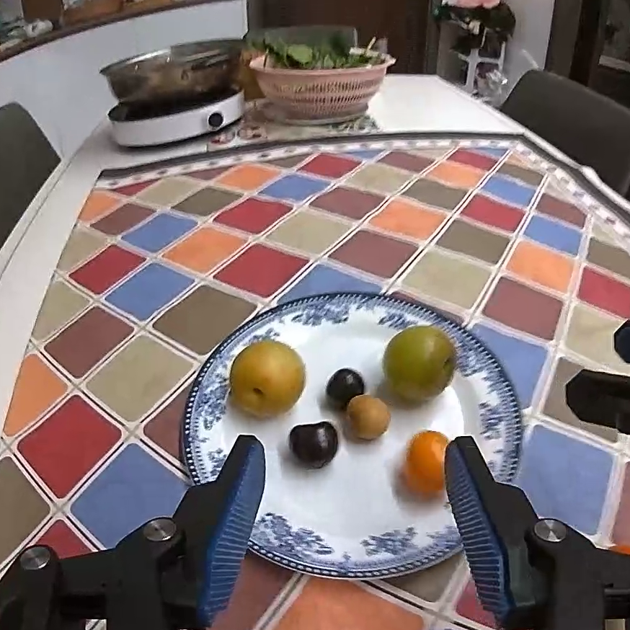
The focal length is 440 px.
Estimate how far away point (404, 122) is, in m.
0.72
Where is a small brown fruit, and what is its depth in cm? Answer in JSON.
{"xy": [367, 416], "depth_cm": 26.3}
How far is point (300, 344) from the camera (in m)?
0.33
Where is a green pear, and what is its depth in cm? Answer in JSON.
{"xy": [419, 355], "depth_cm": 27.3}
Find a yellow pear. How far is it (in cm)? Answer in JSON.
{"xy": [266, 378], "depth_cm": 25.9}
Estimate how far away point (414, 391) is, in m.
0.28
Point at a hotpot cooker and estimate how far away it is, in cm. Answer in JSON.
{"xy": [176, 110], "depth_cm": 60.2}
